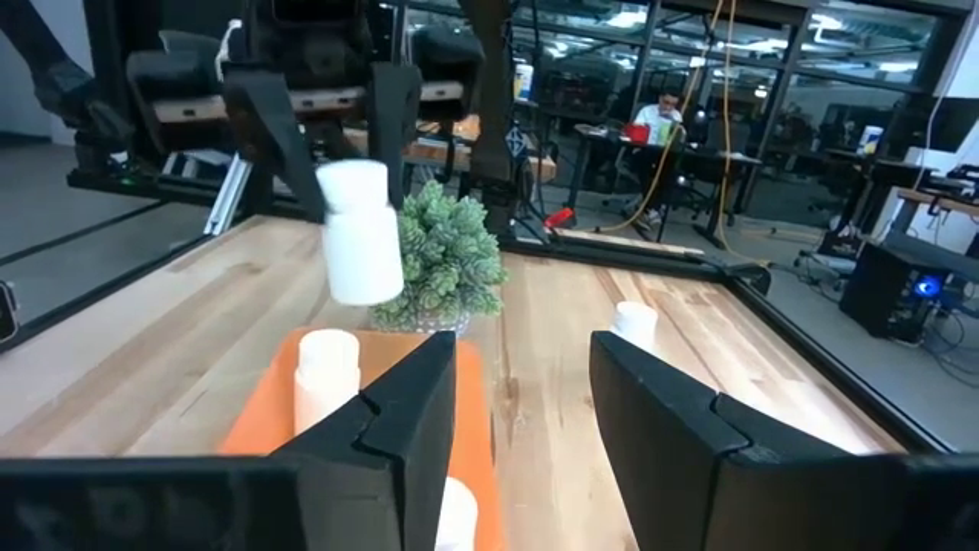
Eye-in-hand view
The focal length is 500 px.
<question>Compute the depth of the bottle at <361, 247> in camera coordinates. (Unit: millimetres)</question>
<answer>255</answer>
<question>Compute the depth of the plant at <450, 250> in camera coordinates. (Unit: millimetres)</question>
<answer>401</answer>
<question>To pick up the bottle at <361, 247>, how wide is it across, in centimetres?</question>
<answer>3.7</answer>
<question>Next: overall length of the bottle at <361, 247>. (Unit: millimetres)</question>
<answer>77</answer>
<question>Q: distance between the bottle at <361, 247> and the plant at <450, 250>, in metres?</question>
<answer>0.150</answer>
